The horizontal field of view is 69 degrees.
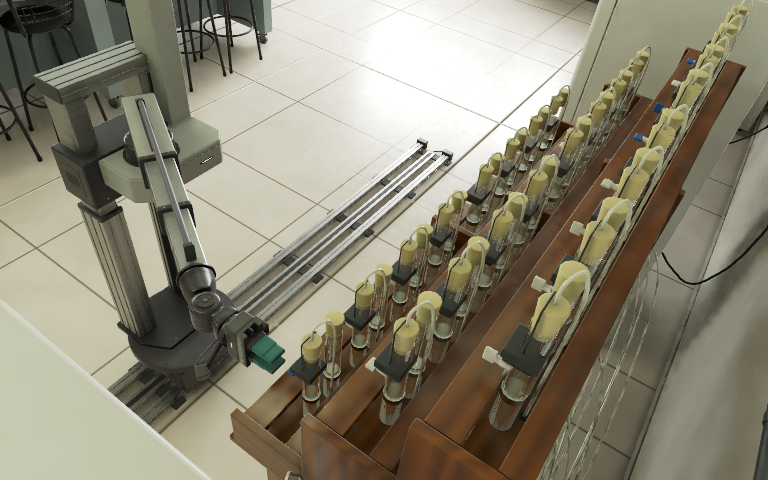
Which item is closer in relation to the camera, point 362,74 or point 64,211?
point 64,211

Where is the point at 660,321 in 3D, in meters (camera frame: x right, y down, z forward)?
(1.426, 0.420, 2.896)

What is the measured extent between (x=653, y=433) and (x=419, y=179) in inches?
75.67

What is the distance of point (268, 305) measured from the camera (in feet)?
8.79

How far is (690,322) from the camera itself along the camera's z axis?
2.72m

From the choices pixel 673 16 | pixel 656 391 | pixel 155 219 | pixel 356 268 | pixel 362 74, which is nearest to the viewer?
pixel 673 16

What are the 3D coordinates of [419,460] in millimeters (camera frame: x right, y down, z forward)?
(44, 272, 693)

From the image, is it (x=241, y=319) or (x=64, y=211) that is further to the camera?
(x=64, y=211)

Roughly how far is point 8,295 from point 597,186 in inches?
106.19

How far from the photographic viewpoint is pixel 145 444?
0.39 meters

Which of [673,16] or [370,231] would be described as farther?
[370,231]

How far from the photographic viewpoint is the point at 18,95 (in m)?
3.83

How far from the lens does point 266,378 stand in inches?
96.08

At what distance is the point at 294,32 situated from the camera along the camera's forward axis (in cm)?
495.0

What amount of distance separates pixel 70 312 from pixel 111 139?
125.5 centimetres

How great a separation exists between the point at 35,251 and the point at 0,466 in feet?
9.51

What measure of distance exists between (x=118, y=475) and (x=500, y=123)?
13.331 ft

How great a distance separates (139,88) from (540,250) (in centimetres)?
129.9

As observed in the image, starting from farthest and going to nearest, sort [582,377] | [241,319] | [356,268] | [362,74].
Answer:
[362,74], [356,268], [241,319], [582,377]

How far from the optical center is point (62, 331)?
251.5cm

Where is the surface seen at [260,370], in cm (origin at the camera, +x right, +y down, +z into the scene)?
(-54.3, 57.3, 246.6)

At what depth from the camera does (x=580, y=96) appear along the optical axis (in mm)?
2114

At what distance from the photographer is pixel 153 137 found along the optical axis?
1.44 m
